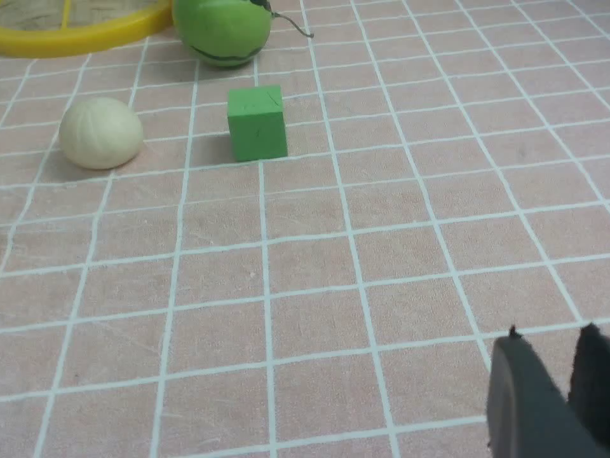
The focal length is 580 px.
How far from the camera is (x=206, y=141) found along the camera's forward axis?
40.6 cm

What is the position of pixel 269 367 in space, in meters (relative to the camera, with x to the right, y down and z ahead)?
(-0.016, 0.064, 0.263)

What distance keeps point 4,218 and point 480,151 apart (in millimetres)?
301

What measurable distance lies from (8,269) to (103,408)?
0.392 feet

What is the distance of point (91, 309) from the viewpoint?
30.0cm

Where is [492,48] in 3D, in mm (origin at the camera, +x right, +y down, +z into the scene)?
(154, -148, 472)

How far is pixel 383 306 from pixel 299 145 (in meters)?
0.151

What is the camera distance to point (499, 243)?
0.308 meters

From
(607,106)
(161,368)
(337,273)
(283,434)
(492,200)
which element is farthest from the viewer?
(607,106)

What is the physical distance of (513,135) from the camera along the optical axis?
380mm

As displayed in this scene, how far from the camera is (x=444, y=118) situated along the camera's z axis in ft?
1.322

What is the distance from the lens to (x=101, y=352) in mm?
279

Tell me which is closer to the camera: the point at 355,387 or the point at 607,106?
the point at 355,387

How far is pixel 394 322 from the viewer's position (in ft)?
0.904

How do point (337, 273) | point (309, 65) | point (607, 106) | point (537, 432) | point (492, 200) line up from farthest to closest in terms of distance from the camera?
point (309, 65) → point (607, 106) → point (492, 200) → point (337, 273) → point (537, 432)

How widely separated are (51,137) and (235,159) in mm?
145

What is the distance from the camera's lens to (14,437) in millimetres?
250

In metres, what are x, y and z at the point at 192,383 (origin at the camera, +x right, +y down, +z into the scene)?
(-0.051, 0.070, 0.261)

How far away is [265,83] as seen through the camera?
0.461m

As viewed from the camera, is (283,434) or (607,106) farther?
(607,106)

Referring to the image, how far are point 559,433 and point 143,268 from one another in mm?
269

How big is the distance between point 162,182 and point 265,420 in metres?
0.188

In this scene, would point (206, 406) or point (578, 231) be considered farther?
point (578, 231)
